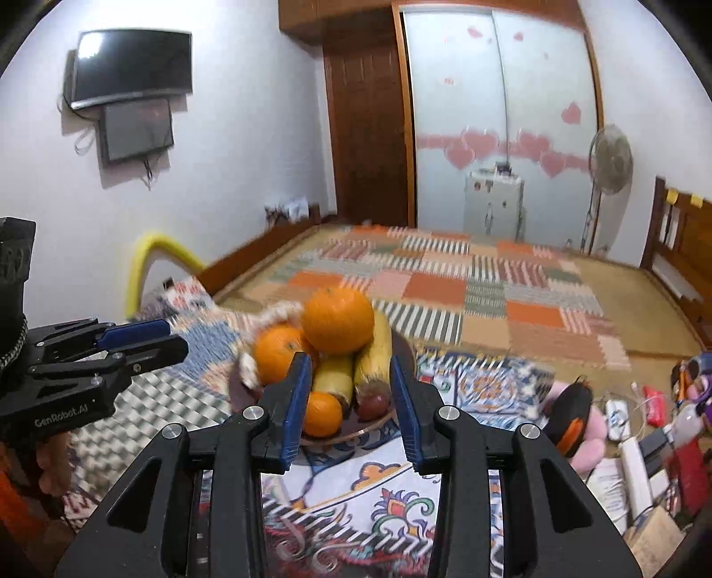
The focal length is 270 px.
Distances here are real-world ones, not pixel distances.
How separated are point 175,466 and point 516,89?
2.26 meters

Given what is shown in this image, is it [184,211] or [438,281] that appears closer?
[438,281]

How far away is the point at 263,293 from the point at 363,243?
513mm

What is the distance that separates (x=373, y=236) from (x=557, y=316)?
85.9 centimetres

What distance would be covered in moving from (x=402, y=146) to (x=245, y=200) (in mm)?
1565

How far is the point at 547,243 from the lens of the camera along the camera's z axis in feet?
5.47

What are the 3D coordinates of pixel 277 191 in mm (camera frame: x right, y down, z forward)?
(-571, -845, 2078)

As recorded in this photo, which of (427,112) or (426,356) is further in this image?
(427,112)

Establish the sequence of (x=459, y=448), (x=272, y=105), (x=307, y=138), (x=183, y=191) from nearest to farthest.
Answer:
(x=459, y=448) < (x=183, y=191) < (x=272, y=105) < (x=307, y=138)

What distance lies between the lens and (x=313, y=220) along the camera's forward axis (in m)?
1.43

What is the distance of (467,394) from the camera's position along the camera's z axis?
246mm

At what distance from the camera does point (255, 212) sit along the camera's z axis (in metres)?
1.87

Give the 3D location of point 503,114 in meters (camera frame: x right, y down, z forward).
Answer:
(1.090, -1.270, 1.389)

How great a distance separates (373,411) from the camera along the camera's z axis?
0.21 m

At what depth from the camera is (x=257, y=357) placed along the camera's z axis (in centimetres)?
24.4

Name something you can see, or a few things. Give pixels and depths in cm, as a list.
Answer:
- bananas (372,365): 22.9 cm

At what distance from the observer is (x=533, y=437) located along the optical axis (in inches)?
2.39

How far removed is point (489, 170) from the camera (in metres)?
1.47
